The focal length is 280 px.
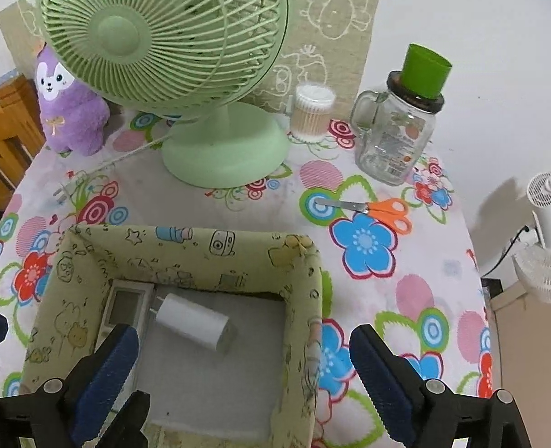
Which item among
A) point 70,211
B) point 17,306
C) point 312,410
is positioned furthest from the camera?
point 70,211

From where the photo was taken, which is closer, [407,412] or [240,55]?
[407,412]

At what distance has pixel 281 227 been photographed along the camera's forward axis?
31.2cm

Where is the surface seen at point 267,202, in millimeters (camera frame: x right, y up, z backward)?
(-9, 25, -330)

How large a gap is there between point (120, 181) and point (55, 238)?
11.8 cm

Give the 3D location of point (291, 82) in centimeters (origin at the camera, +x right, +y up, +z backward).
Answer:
(3.0, 22.2, -39.8)

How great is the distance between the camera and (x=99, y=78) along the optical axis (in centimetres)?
18.0

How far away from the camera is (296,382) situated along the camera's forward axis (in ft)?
0.515

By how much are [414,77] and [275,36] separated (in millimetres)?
173

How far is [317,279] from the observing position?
175 mm

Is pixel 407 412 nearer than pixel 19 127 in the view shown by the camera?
Yes

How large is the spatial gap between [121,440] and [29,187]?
450 mm

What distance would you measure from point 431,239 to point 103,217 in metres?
0.419

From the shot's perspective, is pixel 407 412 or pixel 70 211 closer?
pixel 407 412

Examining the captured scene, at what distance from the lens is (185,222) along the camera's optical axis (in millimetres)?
306

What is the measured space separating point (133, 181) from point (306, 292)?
0.922 ft

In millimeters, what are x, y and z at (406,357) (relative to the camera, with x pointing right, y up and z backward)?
(139, -132, -241)

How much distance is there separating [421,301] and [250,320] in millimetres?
191

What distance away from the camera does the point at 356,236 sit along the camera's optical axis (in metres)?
0.316

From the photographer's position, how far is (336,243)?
1.010ft

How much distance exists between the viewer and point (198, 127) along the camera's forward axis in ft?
1.132

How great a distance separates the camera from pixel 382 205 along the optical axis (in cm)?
34.6

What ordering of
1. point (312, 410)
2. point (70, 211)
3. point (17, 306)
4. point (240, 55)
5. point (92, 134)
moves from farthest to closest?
point (92, 134)
point (70, 211)
point (17, 306)
point (240, 55)
point (312, 410)
